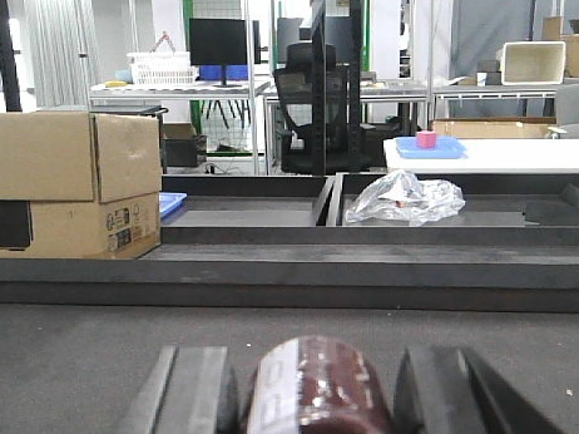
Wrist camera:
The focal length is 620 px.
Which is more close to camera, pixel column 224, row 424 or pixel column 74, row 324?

pixel column 224, row 424

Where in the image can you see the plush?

not visible

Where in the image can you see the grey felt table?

column 29, row 370

